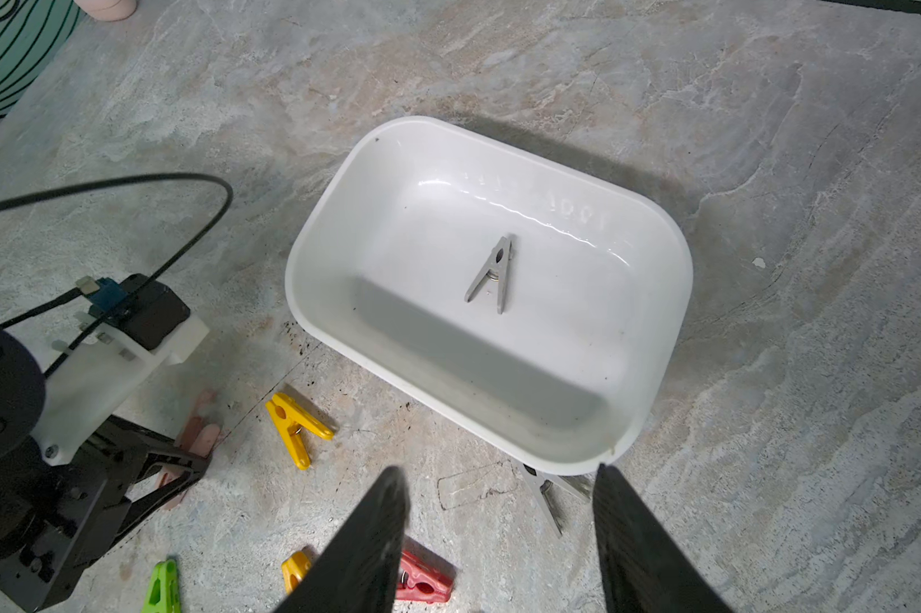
Figure out whether the lime-green clothespin at (166, 574) lies left or right of the hand. Tell me briefly. From what I can see, left.
Figure out whether the red clothespin at (423, 586) lies left or right of the hand. Tell me briefly. From what I can see, left.
Figure out whether the yellow clothespin at (289, 415) lies left or right of the hand. Tell me briefly. From what I can see, left.
From the fingertips, how far forward (along the gripper axis) is the yellow clothespin at (289, 415)? Measure in m. Roughly is fine. Tell me briefly. 0.14 m forward.
How far above or below the gripper's pointing line is the lime-green clothespin at (166, 574) in the wrist camera image? Measure in m. Roughly is fine. Tell me briefly. Target offset 0.20 m down.
Which way, up or down in its own camera frame, should the end effector shift to point directly at the red clothespin at (423, 586)? Answer in a sentence. The gripper should go down.
